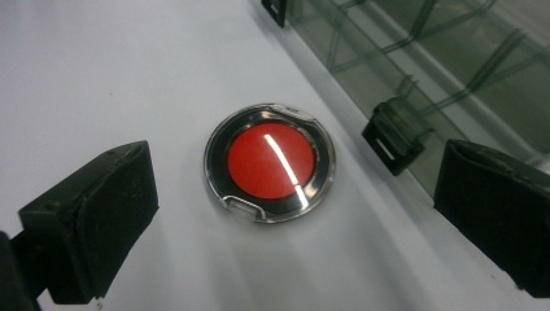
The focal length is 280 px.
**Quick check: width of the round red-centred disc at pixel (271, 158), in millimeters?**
39 mm

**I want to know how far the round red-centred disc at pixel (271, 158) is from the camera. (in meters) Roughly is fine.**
0.13 m

